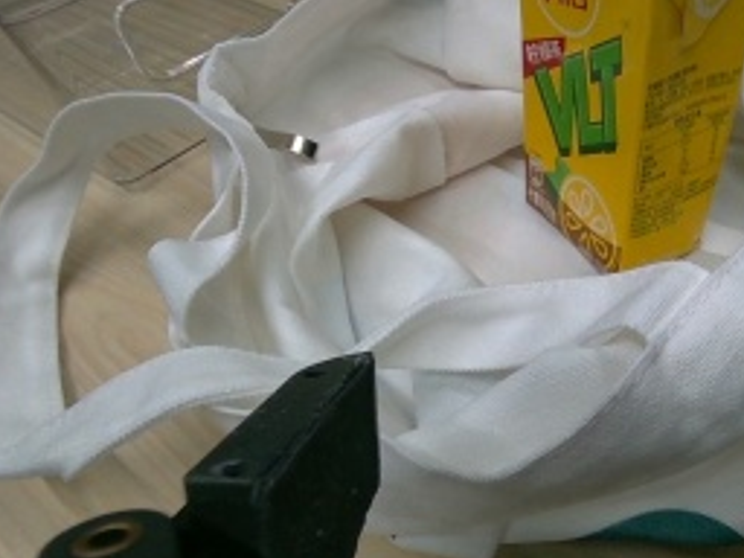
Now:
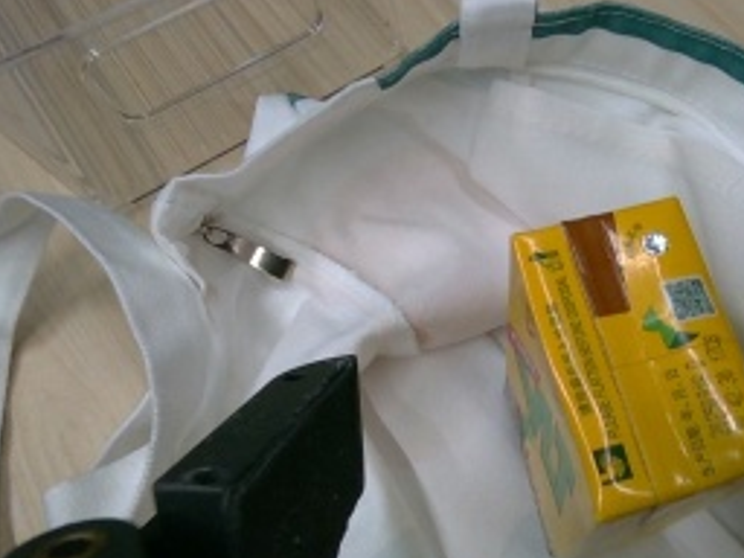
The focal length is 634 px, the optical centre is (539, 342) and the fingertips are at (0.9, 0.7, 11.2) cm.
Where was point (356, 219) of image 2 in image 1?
[361, 112]
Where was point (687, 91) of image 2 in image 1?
out of view
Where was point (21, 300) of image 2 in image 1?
[64, 244]
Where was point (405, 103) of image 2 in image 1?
[381, 26]
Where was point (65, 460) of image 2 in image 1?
[127, 355]
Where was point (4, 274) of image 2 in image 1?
[47, 219]
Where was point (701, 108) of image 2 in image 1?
out of view
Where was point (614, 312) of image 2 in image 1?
out of view
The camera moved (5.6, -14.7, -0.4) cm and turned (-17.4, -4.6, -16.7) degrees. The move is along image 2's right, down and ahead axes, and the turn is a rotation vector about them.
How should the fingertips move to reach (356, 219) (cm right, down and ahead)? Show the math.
Match in image 1: (361, 112)
Lens distortion: small
Without the rotation = (361, 112) rotated by (17.4, 4.6, 16.7) degrees = (503, -178)
Shift in y = -178 - 219 = -397 px
Pixels from centre = -178 - 342 = -520 px
Depth = (focal length × move down - pixels from centre × move ahead) / shift = (634 × (-14.7) - (-520) × (-0.4)) / (-397) = (-9319.8 - 208) / (-397) = -9527.8 / (-397) = 24.0 cm
Right of the camera = (x - centre x) × depth / focal length = (356 - 539) × 24.0 / 634 = -6.9 cm
Down from the camera = (y - centre y) × depth / focal length = (219 - 342) × 24.0 / 634 = -4.7 cm
Offset = (right, down, depth) - fingertips = (-6.9, -4.7, 24.0) - (0.9, 0.7, 11.2) = (-7.8, -5.4, 12.8) cm
Is that point where the fingertips would close? no
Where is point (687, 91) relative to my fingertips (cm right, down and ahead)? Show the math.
Match in image 1: out of view, so can't triangulate
Depth ≈ 22.4 cm
Right of the camera = (x - centre x) × depth / focal length = (687 - 539) × 22.4 / 634 = 5.2 cm
Down from the camera = (y - centre y) × depth / focal length = (91 - 342) × 22.4 / 634 = -8.9 cm
Offset = (right, down, depth) - fingertips = (5.2, -8.9, 22.4) - (0.9, 0.7, 11.2) = (4.3, -9.6, 11.2) cm
Is that point where the fingertips would close? no
